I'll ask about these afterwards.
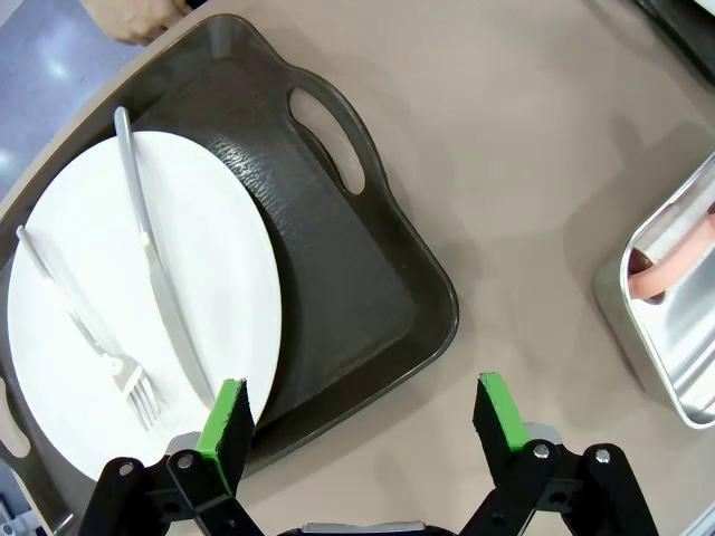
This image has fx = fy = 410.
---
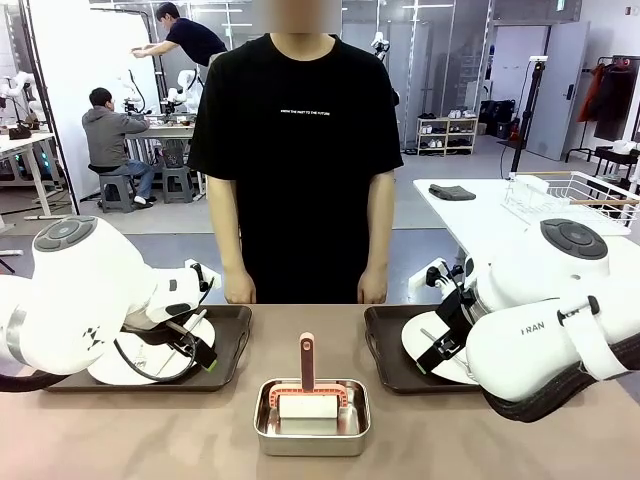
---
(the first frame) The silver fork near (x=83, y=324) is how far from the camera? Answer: Approx. 246 mm.
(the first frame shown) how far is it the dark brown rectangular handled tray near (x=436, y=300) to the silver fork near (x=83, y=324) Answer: Approx. 244 mm.
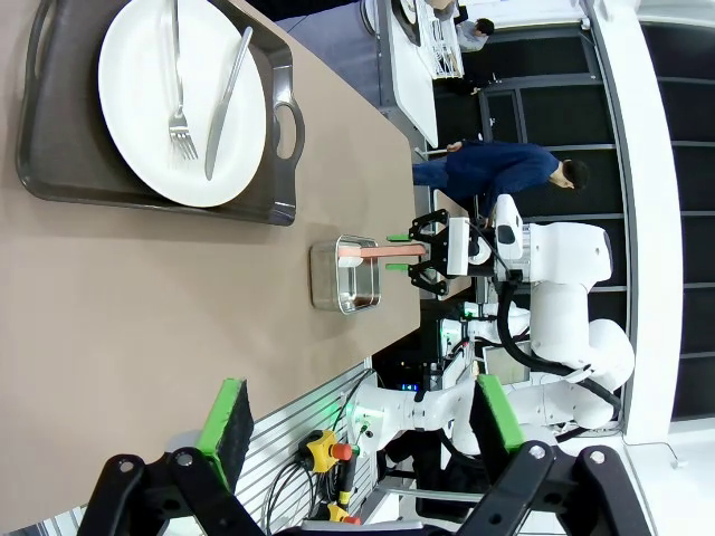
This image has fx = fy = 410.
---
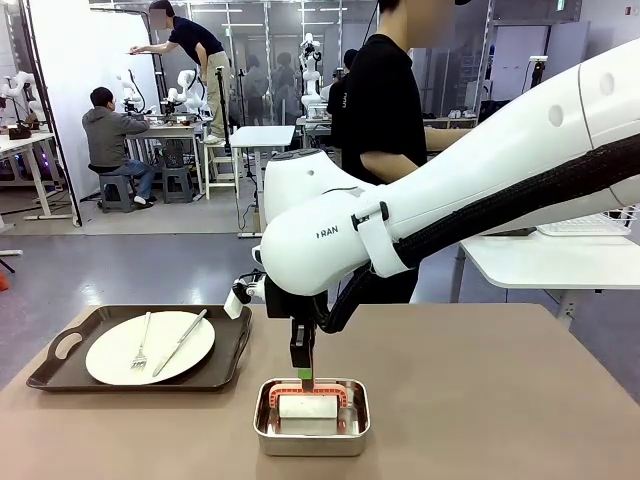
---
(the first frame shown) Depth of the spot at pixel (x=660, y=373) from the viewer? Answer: Approx. 165 mm.
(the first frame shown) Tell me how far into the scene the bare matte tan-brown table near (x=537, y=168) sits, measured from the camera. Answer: Approx. 239 mm.
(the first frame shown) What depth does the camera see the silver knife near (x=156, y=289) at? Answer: Approx. 242 mm.
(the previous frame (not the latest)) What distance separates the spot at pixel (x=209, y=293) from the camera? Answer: Approx. 441 mm.
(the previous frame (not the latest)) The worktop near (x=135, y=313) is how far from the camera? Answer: Approx. 344 mm.
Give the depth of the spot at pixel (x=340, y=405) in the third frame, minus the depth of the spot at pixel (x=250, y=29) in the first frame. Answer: 807 mm.
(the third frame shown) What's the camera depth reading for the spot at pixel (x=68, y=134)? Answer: Approx. 267 mm.
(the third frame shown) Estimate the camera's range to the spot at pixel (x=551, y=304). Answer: Approx. 548 mm.
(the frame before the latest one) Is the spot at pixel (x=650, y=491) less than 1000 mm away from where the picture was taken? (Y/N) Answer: N.
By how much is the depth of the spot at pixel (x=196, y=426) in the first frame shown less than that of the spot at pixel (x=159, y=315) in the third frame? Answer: 137 mm.
